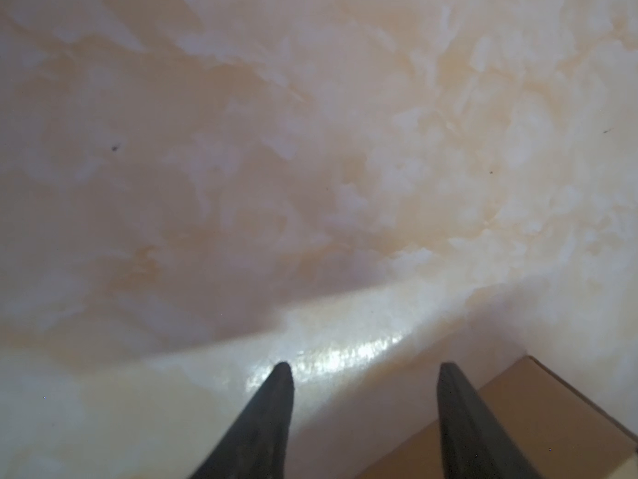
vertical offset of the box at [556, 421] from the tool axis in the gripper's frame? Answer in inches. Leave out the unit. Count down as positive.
+1.3
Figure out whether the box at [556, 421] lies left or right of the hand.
right
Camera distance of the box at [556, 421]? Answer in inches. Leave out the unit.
4.6
